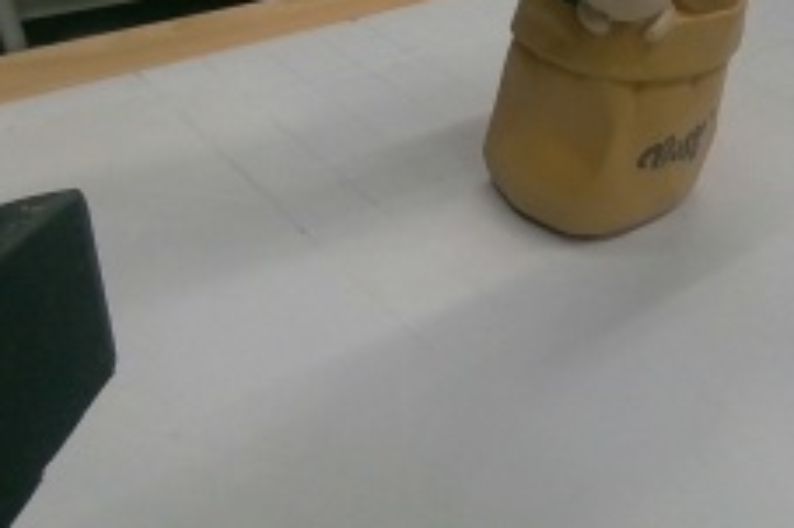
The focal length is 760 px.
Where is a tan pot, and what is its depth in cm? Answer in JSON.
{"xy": [599, 134], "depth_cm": 24.2}
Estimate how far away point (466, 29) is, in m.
0.413
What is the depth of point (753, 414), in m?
0.210
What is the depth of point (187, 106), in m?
0.331
